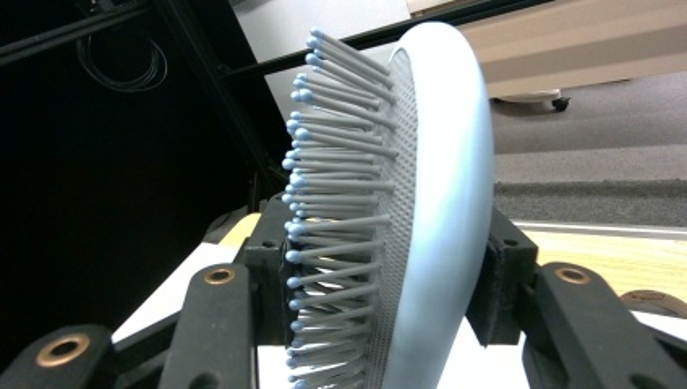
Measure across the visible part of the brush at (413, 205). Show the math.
True size ≈ 4.3 cm
Edge pixels: (289, 205), (490, 205)
Size in the image = 490 - 289 = 201 px
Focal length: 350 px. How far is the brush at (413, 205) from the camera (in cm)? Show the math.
Distance from the camera = focal length × true size / size in the image = 350 × 4.3 / 201 = 7.5 cm
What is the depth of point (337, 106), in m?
0.080
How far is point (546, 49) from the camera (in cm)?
108.1
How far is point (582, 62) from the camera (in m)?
1.066
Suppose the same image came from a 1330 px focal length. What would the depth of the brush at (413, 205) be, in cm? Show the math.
Distance from the camera = focal length × true size / size in the image = 1330 × 4.3 / 201 = 28.5 cm
